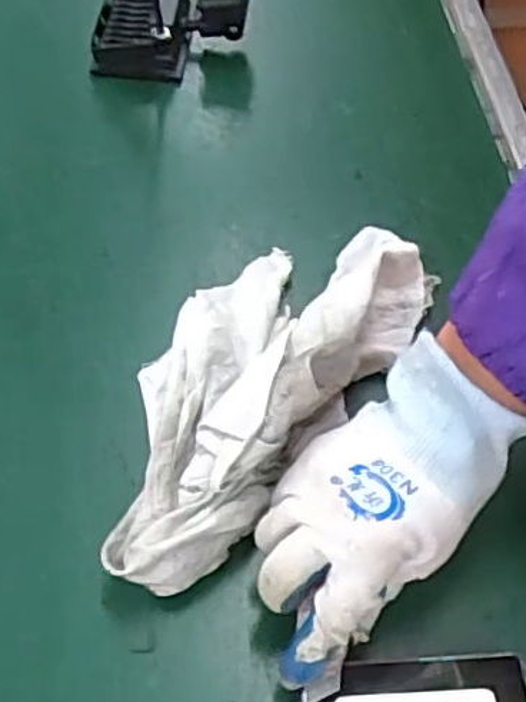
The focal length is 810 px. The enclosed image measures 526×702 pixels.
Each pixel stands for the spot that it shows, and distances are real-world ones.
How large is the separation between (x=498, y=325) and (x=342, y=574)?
129 millimetres

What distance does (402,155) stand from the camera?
2.075 ft

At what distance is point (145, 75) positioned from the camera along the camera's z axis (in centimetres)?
67.8

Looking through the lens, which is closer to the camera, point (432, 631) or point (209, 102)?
point (432, 631)

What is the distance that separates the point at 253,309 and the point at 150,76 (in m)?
0.267

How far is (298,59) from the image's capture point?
0.707 m

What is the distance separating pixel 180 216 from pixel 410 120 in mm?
212

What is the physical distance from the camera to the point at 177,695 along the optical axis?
1.303ft

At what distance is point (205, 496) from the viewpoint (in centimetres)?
40.4

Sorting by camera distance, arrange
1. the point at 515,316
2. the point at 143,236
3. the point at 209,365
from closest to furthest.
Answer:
the point at 515,316, the point at 209,365, the point at 143,236

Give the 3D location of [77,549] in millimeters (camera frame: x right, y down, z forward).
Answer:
(-101, 109, 438)

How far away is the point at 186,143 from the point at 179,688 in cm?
40.6

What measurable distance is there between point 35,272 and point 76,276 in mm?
29

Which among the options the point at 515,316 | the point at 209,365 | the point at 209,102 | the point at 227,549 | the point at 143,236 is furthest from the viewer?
the point at 209,102

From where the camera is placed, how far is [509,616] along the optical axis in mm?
427

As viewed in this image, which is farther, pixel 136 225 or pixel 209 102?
pixel 209 102

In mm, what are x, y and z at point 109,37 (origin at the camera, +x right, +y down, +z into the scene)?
(-127, -258, 682)

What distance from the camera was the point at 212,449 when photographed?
1.357 ft

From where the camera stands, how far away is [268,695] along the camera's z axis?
0.402 metres

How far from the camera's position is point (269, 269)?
21.47 inches

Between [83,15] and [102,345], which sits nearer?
[102,345]

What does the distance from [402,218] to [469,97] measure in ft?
0.505

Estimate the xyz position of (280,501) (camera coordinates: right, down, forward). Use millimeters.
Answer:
(9, 74, 394)
